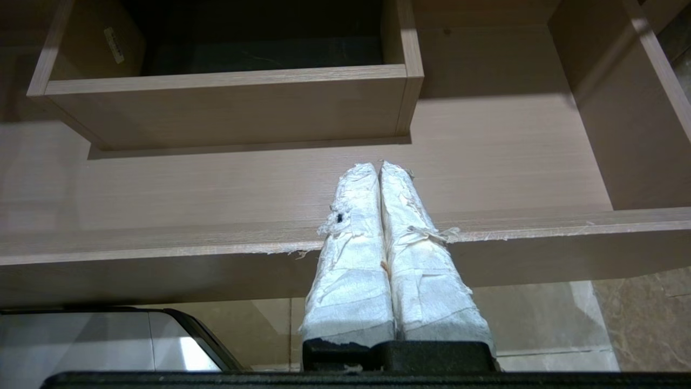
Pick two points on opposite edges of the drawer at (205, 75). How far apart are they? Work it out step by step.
Actual span ≈ 42.1 cm
Endpoints: (34, 75), (422, 75)
Apparent span = 422 - 34 = 388 px
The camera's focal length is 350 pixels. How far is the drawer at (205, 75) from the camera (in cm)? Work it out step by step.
Distance = focal length * actual span / apparent span = 350 * 42.1 / 388 = 38.0 cm
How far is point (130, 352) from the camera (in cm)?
38.9
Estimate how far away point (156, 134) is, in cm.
44.4
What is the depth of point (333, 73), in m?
0.371
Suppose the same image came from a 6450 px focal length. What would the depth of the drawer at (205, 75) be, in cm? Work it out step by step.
Distance = focal length * actual span / apparent span = 6450 * 42.1 / 388 = 699.9 cm
